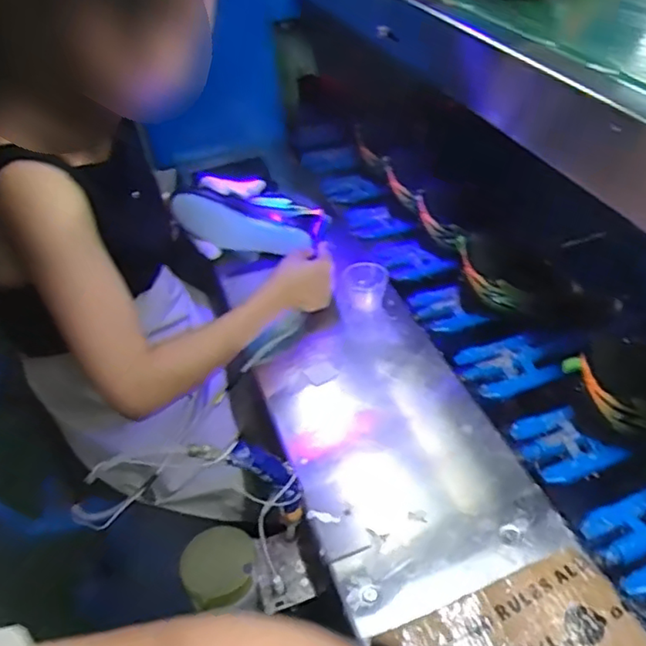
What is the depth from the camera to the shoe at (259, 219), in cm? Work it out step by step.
Edge pixels: (169, 206), (328, 222)
Real size across the line of sight ≈ 24.3 cm
Apparent size = sqrt((328 - 169)^2 + (222 - 206)^2) = 160 px
Focal length ≈ 610 px
Distance from the camera = focal length * real size / apparent size = 610 * 24.3 / 160 = 92.6 cm
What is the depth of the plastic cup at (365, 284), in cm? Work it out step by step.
Edge pixels: (366, 261), (365, 313)
Real size across the line of sight ≈ 7.4 cm
Apparent size = sqrt((366 - 365)^2 + (313 - 261)^2) = 52 px
Distance from the camera = focal length * real size / apparent size = 610 * 7.4 / 52 = 86.8 cm
